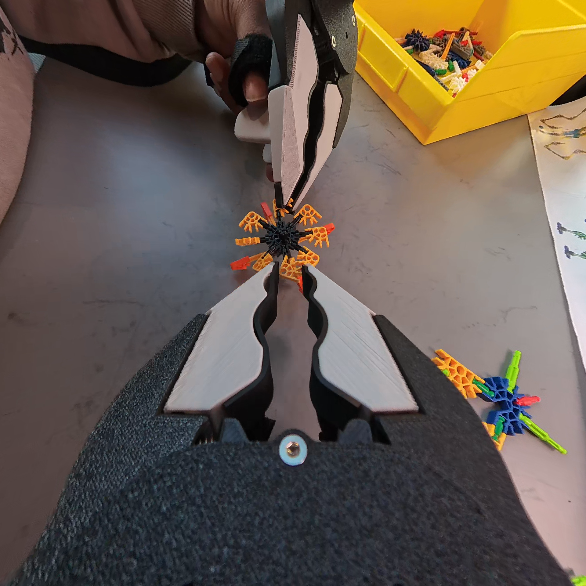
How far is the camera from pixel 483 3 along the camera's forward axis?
0.375 m

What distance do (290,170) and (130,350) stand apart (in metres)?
0.151

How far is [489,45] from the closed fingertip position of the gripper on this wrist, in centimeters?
53.8

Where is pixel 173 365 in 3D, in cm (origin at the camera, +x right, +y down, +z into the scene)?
(-3.7, 2.2, 7.5)

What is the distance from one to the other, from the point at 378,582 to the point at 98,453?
5.9 centimetres

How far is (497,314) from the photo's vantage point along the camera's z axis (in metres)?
0.209

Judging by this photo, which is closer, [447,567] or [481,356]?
[447,567]

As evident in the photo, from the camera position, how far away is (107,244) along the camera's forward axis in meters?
0.174

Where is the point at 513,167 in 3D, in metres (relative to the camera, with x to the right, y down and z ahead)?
(0.266, -0.152, 0.297)

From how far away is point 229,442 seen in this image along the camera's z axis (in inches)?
2.21

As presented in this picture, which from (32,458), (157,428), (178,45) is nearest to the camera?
(157,428)

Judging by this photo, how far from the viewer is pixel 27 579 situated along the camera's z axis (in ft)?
0.128

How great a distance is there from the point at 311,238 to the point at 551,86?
396 mm

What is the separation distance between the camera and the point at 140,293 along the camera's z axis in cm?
16.5

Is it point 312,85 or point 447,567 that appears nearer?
point 447,567

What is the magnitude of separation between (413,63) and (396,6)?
16.3cm

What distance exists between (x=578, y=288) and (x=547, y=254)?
4.1 cm

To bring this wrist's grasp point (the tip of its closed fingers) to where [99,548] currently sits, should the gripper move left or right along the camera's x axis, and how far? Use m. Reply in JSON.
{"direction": "left", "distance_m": 0.031}

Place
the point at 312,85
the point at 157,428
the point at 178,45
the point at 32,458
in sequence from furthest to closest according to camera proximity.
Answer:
the point at 178,45
the point at 312,85
the point at 32,458
the point at 157,428

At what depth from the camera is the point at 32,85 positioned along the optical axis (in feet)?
0.665

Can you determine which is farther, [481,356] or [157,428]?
[481,356]

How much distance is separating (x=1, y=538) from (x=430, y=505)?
18.7cm

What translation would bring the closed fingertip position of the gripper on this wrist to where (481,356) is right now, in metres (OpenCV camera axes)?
(0.147, 0.064, 0.039)

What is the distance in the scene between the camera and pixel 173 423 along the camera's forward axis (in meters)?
0.060

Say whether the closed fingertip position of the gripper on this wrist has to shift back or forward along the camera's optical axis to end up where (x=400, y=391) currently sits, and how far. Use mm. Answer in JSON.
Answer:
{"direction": "back", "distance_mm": 84}

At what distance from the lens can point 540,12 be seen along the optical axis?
334 mm

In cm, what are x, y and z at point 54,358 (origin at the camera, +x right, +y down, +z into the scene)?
(-13.8, 3.8, 14.3)
